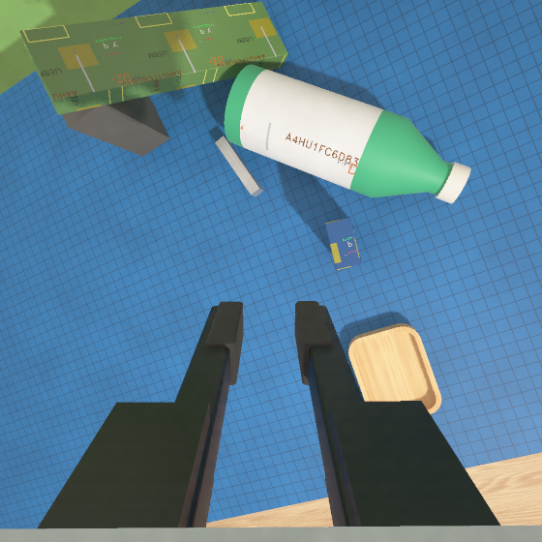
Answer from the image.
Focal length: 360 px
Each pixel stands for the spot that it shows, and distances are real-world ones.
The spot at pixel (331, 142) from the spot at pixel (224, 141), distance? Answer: approx. 0.118 m
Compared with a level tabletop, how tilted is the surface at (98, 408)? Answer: approx. 0°
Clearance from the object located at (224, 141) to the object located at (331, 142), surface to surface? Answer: approx. 0.007 m
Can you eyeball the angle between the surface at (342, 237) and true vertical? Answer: approx. 90°
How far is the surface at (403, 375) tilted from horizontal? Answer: approx. 0°
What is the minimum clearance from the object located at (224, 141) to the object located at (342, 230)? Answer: approx. 0.076 m
